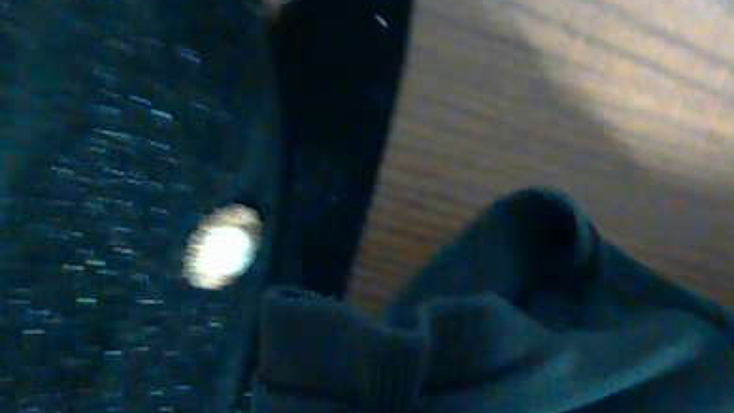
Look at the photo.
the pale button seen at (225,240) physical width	17 mm
